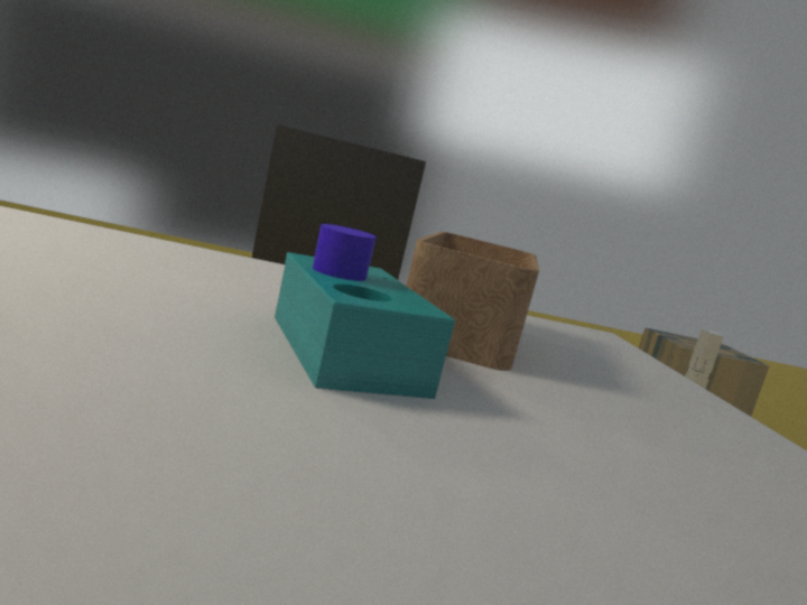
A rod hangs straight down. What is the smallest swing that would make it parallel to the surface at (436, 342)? 0°
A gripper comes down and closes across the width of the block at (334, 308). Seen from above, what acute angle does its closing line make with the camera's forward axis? 69°
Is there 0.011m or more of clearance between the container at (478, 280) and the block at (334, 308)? Yes
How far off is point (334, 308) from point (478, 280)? 0.142m
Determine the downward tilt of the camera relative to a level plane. 11°
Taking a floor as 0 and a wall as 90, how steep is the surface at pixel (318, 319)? 90°
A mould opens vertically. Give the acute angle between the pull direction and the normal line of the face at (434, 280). 90°
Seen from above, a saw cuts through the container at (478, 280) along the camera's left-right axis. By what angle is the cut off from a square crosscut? 8°
